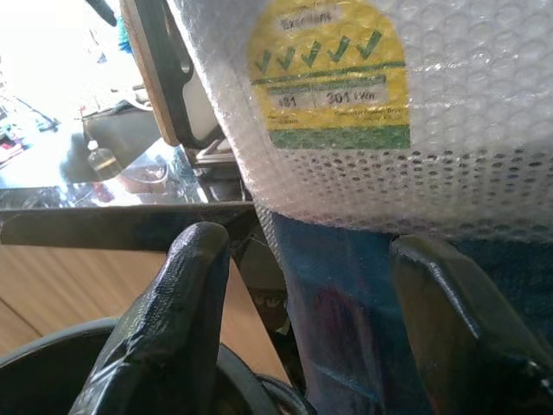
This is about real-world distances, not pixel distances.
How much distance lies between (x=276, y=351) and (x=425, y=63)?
0.592 metres

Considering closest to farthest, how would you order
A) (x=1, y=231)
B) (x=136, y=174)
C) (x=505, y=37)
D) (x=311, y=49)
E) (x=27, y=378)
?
1. (x=505, y=37)
2. (x=311, y=49)
3. (x=27, y=378)
4. (x=136, y=174)
5. (x=1, y=231)

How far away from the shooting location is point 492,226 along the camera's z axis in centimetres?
19.8

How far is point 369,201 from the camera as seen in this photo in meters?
0.216

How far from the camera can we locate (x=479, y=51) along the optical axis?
0.139m

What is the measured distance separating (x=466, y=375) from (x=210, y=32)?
0.595ft

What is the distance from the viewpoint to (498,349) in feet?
0.188

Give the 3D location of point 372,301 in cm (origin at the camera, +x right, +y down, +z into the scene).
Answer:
(7.5, 7.4, 28.1)

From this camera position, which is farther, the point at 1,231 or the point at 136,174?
the point at 1,231

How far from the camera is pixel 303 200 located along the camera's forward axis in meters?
0.241

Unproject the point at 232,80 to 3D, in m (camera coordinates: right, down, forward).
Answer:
(-0.026, -0.071, 0.195)

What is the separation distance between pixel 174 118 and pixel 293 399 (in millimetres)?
301

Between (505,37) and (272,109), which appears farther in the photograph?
(272,109)

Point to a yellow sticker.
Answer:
[328, 79]

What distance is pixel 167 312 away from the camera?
2.46 inches

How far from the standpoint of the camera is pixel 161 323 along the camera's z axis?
2.39 inches

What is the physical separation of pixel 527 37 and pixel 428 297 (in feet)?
0.379

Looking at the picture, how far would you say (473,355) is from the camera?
62 mm
